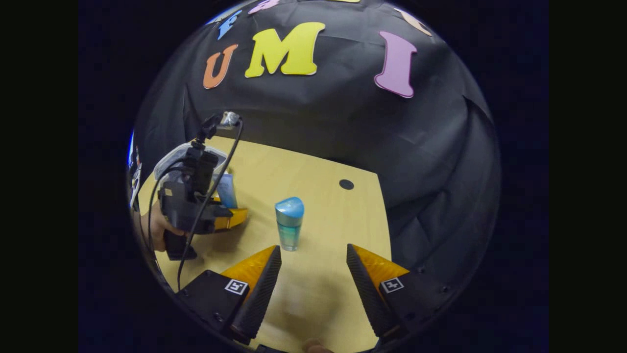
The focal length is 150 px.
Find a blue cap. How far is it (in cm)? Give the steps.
Location: (290, 207)
Opposite edges: (276, 211), (303, 211)
Size in pixels = 303 - 276 = 27 px
Real size ~ 3.9 cm
Depth = focal length * real size / size in pixels = 150 * 3.9 / 27 = 21.7 cm
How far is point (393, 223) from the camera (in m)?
0.883
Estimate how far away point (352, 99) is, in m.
0.462
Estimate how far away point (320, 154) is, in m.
0.666
